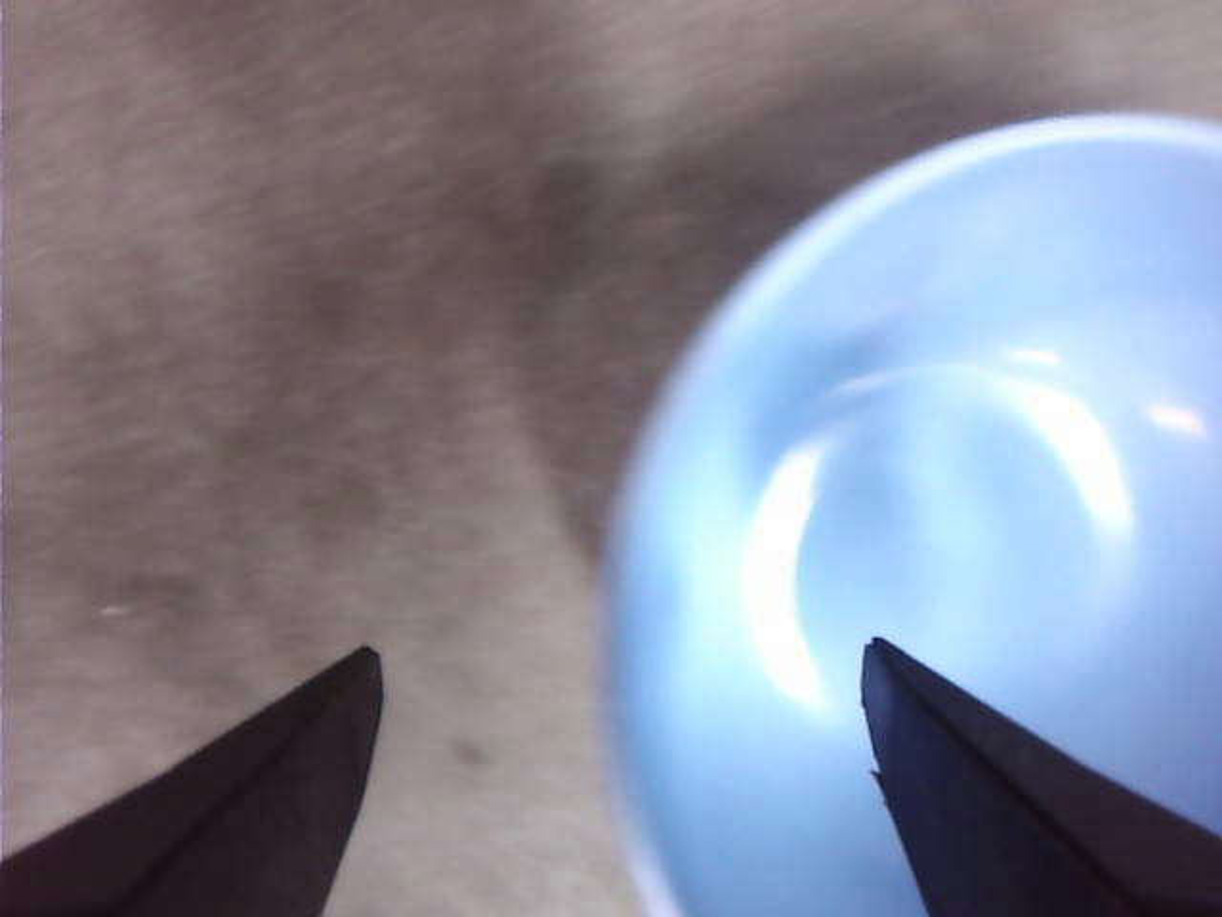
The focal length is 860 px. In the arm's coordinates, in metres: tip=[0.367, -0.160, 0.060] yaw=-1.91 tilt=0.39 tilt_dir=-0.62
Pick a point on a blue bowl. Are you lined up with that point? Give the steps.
Blue bowl: pixel (936, 434)
Going straight down, the gripper lands at: (632, 668)
Error right in the picture: about 0.057 m
Error up in the picture: about 0.035 m
Picture right, in the arm's axes = (cos(yaw), sin(yaw)) = (cos(-1.91), sin(-1.91)) = (-0.333, -0.943)
Picture up, in the arm's axes = (-sin(yaw), cos(yaw)) = (0.943, -0.333)
Move = error right * picture right + error up * picture up = 0.057 * (-0.333, -0.943) + 0.035 * (0.943, -0.333) = (0.014, -0.065) m
Target = tip + move = (0.367, -0.160) + (0.014, -0.065) = (0.381, -0.225) m
Length of the move = sqrt(0.014^2 + (-0.065)^2) = 0.066 m
Lined up (within 0.02 m)? 0.066 >= 0.02, so no
